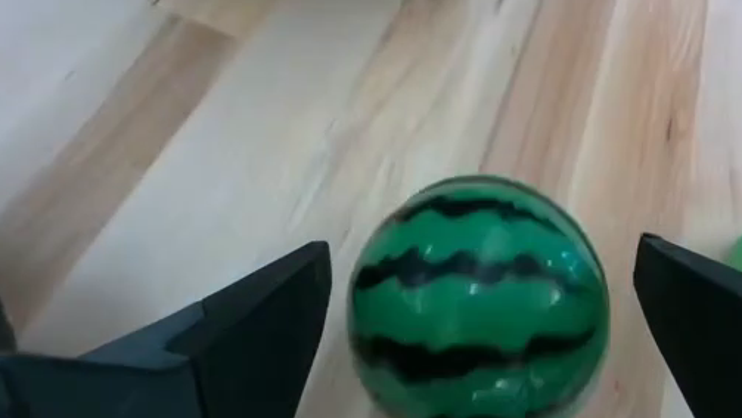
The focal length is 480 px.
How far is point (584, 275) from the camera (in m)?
0.097
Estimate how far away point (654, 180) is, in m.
0.180
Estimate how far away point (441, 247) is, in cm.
9.4
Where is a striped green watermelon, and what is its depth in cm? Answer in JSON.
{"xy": [480, 297], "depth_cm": 8.8}
